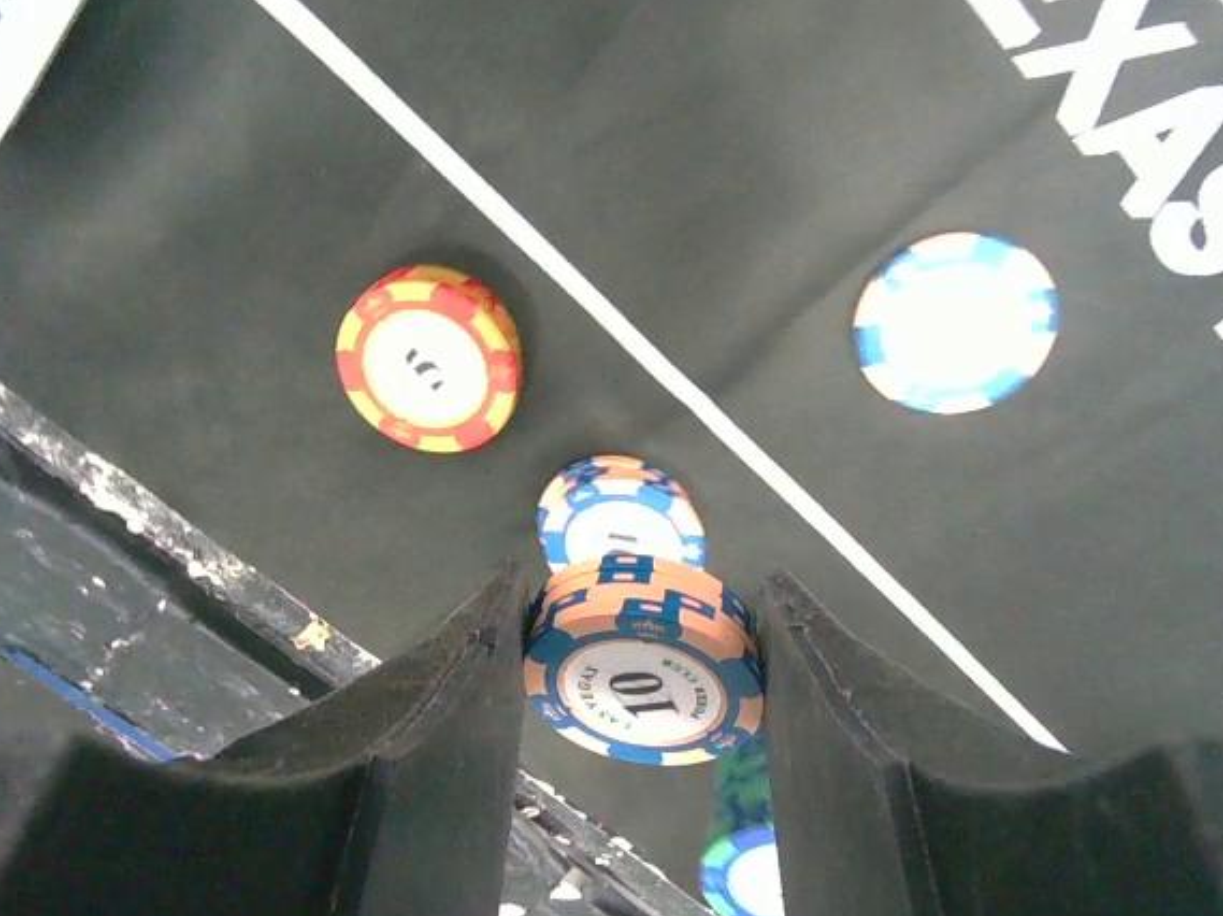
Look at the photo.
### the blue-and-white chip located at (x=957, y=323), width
4.3 centimeters

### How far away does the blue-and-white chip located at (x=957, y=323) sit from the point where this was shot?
18.0 centimeters

